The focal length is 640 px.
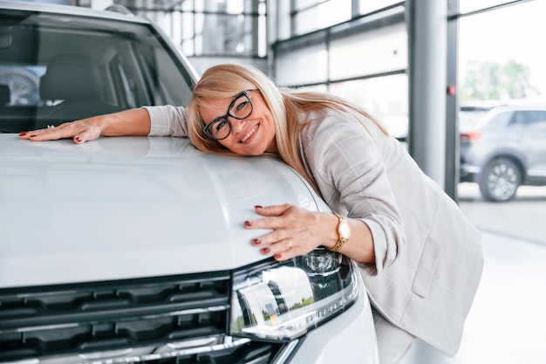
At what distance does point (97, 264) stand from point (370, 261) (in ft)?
2.24

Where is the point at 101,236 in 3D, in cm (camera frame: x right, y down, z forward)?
(-32, 10, 120)

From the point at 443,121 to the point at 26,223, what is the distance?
294 inches

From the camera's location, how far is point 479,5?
7809mm

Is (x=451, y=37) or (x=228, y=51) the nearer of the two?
(x=451, y=37)

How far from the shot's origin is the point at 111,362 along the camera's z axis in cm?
116

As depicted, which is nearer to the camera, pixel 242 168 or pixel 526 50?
pixel 242 168

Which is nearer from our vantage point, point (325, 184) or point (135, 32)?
point (325, 184)

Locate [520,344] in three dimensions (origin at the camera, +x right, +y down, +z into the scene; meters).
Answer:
(1.42, 0.93, 3.69)

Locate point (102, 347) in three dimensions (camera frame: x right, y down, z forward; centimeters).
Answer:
(-31, 30, 115)

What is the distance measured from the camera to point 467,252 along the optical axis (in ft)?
6.44

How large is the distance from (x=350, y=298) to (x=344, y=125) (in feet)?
1.69

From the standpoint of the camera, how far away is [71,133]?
1971 mm

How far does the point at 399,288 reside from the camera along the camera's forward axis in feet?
5.88

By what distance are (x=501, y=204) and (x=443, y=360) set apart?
18.8ft

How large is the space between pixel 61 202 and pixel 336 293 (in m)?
0.61

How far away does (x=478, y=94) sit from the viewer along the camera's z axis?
28.2 ft

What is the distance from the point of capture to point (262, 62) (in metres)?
15.3

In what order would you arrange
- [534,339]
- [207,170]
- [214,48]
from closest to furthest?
[207,170] < [534,339] < [214,48]

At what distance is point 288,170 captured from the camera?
66.4 inches

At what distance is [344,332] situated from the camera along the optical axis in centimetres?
136

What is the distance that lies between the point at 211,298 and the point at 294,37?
13543mm

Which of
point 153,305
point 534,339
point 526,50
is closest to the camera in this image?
point 153,305
